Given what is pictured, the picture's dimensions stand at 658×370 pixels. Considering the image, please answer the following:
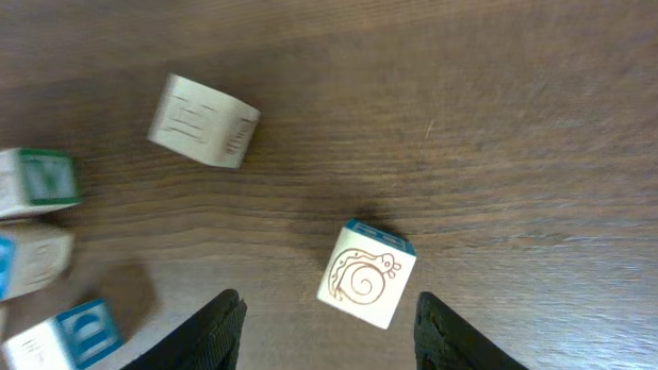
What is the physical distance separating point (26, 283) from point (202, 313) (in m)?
0.161

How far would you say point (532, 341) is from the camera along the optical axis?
0.152 m

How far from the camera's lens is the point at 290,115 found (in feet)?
0.563

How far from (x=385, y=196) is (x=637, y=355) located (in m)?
0.122

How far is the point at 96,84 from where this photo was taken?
192 mm

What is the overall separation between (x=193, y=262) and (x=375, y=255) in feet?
0.336

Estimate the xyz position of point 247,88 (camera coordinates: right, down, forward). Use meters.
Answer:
(-0.042, -0.049, 0.176)

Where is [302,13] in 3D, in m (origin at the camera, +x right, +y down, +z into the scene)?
(-0.013, -0.086, 0.171)

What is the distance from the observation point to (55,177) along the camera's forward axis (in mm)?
182

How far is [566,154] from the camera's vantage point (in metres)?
0.149

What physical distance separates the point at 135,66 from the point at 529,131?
7.99 inches

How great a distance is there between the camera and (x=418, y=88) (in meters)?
0.161

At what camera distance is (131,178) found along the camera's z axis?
18.8cm

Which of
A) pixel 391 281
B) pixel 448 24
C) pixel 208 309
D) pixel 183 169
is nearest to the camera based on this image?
pixel 208 309

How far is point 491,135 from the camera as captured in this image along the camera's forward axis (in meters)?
0.155

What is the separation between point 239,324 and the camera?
0.096m

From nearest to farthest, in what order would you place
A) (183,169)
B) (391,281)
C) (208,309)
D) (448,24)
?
(208,309), (391,281), (448,24), (183,169)

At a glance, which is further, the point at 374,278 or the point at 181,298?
the point at 181,298

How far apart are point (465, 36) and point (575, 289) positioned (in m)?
0.122

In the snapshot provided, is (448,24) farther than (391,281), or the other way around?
(448,24)

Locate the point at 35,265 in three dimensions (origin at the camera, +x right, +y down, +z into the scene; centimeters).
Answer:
(-15.3, 4.2, 17.7)

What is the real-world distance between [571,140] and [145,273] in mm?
219

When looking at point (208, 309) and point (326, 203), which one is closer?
point (208, 309)
